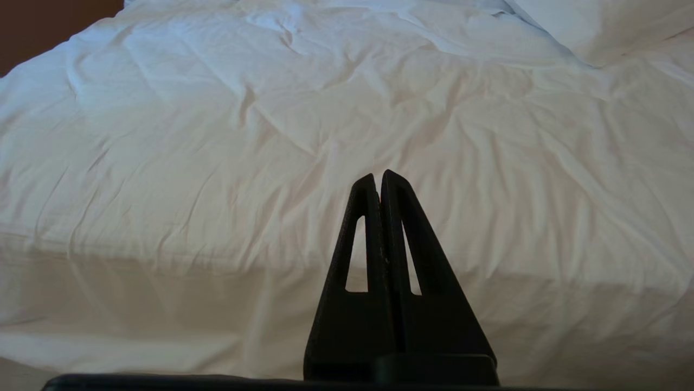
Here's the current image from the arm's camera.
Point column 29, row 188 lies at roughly 16.8 in from the camera.
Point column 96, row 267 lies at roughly 16.2 in from the camera.
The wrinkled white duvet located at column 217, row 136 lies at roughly 18.7 in from the camera.
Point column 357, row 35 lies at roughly 28.8 in from the camera.
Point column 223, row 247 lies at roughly 14.7 in from the camera.
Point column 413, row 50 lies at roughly 26.1 in from the camera.
